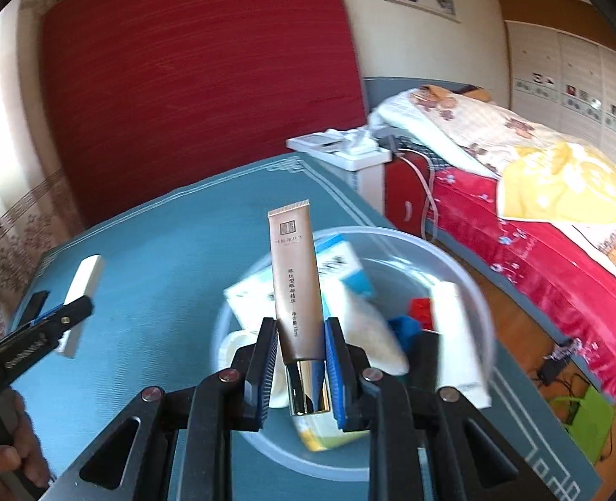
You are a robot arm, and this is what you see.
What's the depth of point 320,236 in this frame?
26.8 cm
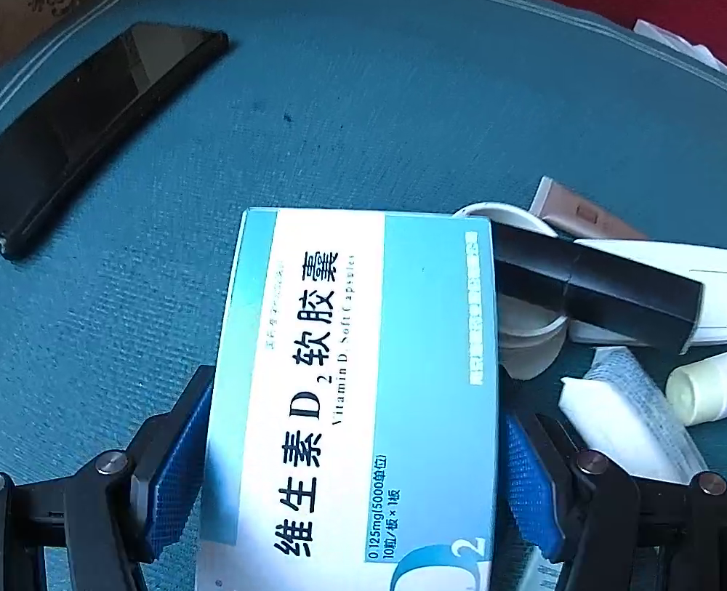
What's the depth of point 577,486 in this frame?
7.2 cm
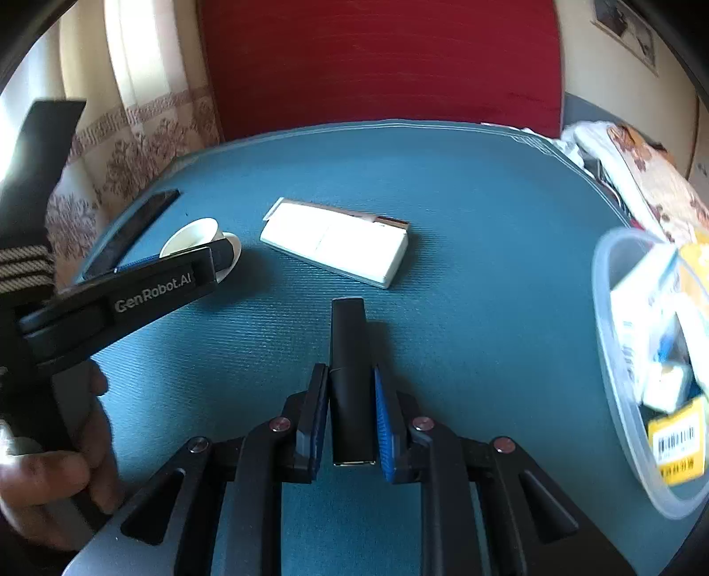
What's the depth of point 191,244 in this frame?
17.6 cm
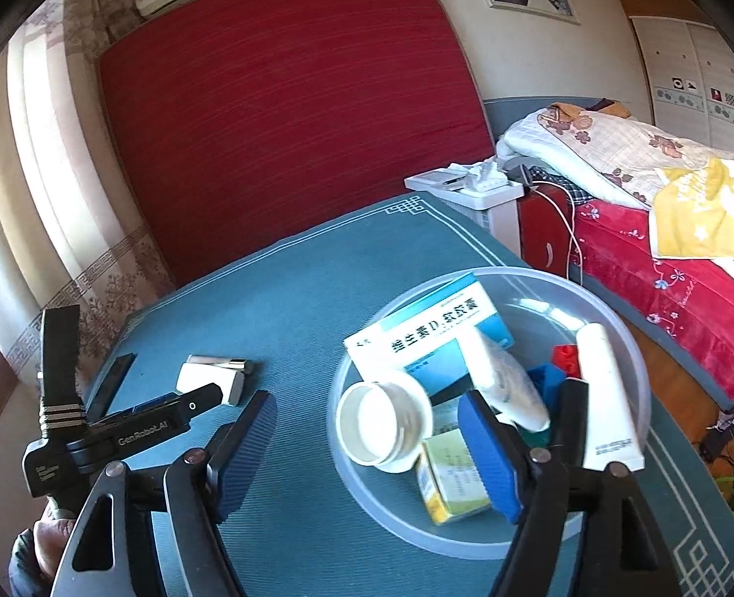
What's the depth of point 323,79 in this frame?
104.8 cm
